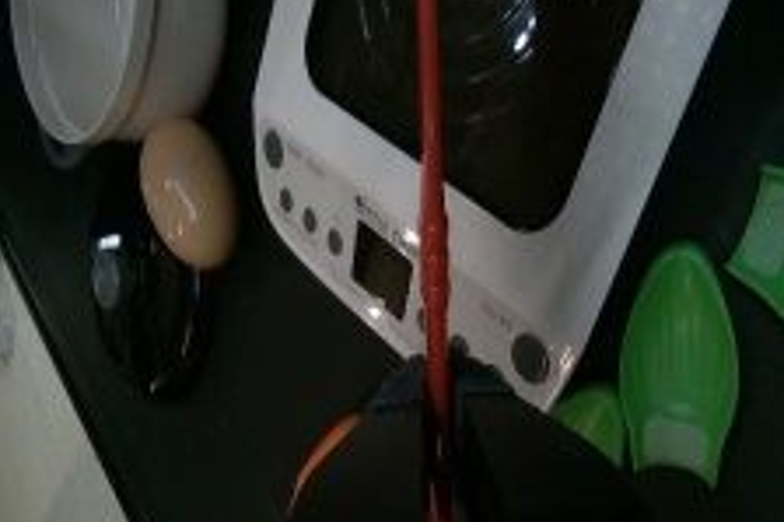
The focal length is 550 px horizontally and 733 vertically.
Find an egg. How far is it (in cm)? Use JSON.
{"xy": [190, 190], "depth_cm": 25.2}
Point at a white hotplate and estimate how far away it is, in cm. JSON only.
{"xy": [540, 26], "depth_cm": 16.0}
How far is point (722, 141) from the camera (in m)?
0.162
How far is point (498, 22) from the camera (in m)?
0.167
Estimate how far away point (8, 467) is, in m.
2.134
